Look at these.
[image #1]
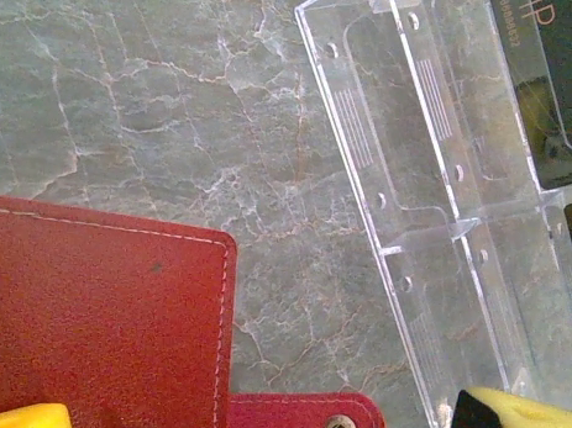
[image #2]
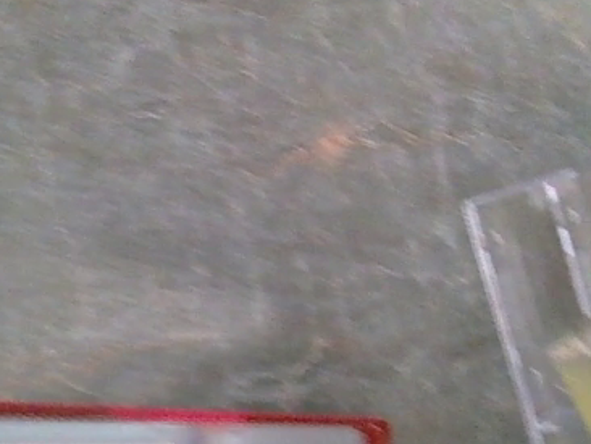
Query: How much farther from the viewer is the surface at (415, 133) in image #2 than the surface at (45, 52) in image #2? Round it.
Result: About 10 cm.
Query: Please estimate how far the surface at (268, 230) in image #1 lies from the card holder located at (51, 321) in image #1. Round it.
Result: About 8 cm.
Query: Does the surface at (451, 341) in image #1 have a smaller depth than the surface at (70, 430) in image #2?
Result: Nope.
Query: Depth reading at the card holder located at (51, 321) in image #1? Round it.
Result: About 9 cm.
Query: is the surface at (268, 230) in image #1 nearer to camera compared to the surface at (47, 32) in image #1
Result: Nope.
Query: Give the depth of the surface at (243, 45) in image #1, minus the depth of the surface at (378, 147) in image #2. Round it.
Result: -9 cm.
